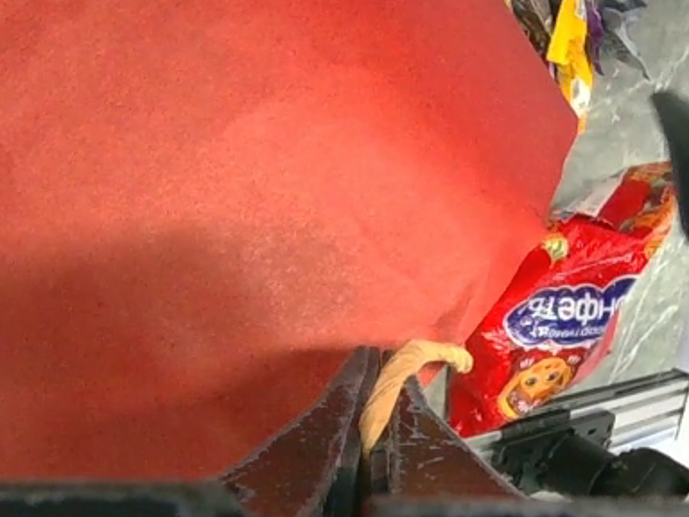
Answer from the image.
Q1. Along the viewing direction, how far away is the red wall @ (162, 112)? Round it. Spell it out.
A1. fifteen centimetres

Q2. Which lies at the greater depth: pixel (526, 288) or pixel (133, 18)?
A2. pixel (526, 288)

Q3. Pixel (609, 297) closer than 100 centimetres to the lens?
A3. yes

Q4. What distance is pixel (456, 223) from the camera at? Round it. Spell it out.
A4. seventeen centimetres

